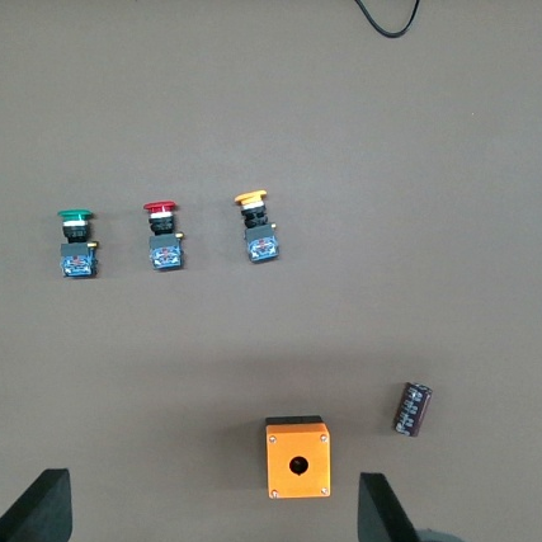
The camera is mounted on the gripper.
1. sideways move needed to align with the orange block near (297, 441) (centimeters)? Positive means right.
+6.7
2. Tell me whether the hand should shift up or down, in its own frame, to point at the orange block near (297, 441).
down
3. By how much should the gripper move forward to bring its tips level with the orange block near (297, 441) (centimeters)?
38.5
